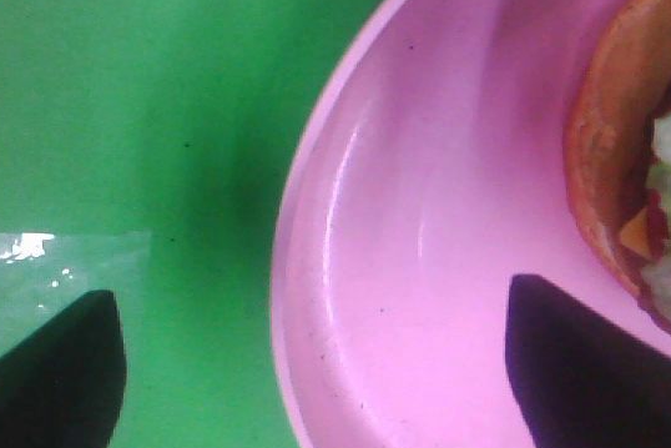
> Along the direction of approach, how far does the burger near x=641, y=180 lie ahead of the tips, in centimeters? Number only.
2.4
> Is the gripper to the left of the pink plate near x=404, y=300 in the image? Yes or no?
yes
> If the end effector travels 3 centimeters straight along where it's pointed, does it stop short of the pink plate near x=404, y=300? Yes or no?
yes
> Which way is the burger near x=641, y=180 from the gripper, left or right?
right
